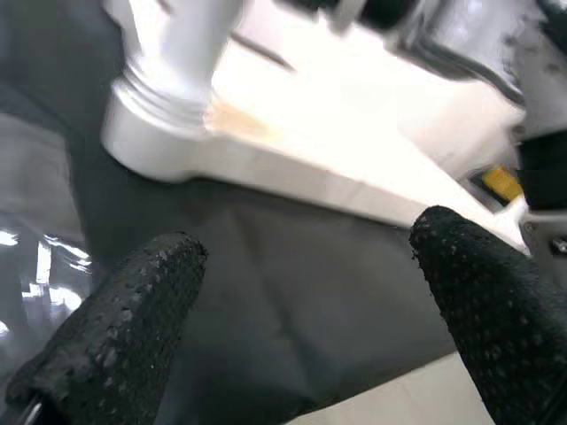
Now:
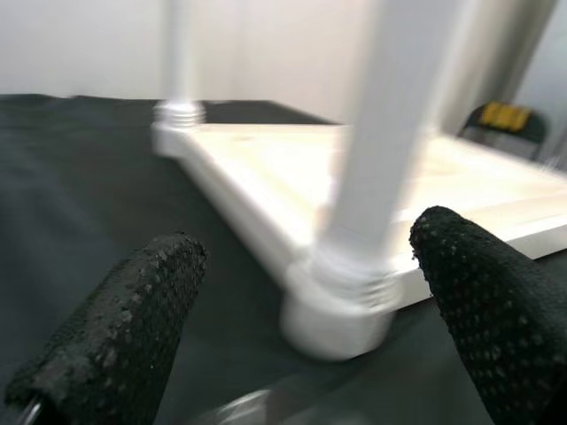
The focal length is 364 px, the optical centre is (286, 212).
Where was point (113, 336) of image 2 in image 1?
on the gripper
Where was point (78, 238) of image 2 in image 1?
out of view
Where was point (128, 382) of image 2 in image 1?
on the gripper
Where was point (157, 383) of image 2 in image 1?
on the gripper
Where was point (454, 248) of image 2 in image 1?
on the gripper
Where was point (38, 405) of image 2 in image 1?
on the gripper
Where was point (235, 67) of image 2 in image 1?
out of view
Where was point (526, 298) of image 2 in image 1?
on the gripper
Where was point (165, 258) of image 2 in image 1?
on the gripper
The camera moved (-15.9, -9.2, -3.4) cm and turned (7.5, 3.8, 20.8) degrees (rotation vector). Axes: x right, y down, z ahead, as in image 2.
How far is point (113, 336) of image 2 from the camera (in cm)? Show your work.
Same point in image 1: it moves with the camera, so can't triangulate
Depth ≈ 5.8 cm
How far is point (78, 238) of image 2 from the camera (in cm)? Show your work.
Same point in image 1: out of view, so can't triangulate
Depth ≈ 28.8 cm
